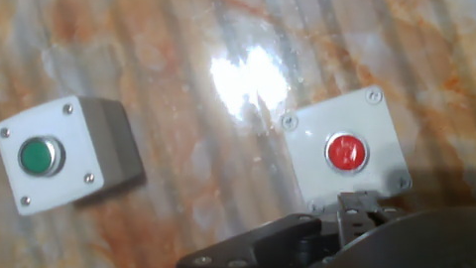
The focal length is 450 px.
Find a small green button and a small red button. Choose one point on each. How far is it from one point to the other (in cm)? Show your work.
Small green button: at (37, 153), depth ≈ 32.1 cm
Small red button: at (345, 150), depth ≈ 29.3 cm
Difference in the image plane ≈ 21.6 cm
Depth difference = 32.1 - 29.3 = 2.8 cm
Total distance = sqrt(difference in the image plane^2 + depth difference^2) = sqrt(21.6^2 + 2.8^2) = 21.8 cm
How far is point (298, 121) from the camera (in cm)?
30.9
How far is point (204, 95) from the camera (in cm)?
40.1
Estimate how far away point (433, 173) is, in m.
0.383
